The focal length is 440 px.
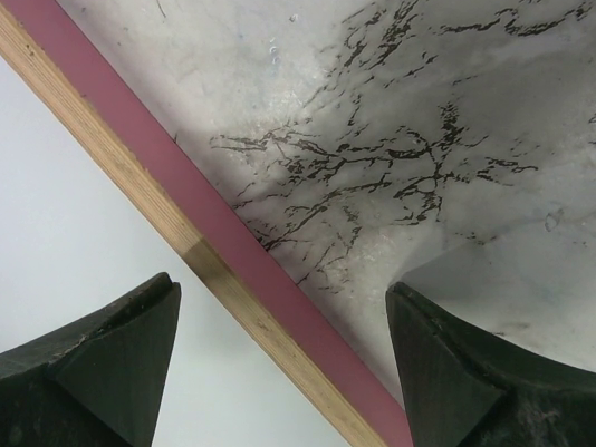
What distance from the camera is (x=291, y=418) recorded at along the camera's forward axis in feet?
0.673

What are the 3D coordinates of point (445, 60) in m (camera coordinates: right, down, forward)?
(0.038, -0.042, 0.113)

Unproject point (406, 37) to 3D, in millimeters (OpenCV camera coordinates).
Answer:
(28, -48, 114)

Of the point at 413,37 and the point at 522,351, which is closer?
the point at 522,351

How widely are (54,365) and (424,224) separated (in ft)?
0.345

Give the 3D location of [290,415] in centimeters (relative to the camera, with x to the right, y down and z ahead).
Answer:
(-0.3, 9.1, 20.4)

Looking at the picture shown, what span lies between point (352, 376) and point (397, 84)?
10.5 centimetres

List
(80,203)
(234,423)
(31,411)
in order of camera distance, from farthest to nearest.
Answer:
(234,423)
(80,203)
(31,411)

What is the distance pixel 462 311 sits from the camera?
14.5 cm

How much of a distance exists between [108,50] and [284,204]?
7.9 cm

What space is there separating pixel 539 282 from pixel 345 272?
61mm

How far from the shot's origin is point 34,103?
6.73 inches

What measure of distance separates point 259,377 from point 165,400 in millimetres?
74

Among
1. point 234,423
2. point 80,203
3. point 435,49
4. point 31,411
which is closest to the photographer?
point 31,411

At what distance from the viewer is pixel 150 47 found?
0.142 m

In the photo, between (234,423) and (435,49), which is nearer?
(435,49)

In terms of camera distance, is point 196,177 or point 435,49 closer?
point 435,49

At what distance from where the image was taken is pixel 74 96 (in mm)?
137

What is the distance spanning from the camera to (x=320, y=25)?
12.0cm

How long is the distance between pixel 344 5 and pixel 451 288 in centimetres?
9.1

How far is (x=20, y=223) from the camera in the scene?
0.693ft

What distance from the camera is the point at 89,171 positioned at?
0.177 metres

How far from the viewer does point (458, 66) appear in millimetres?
113
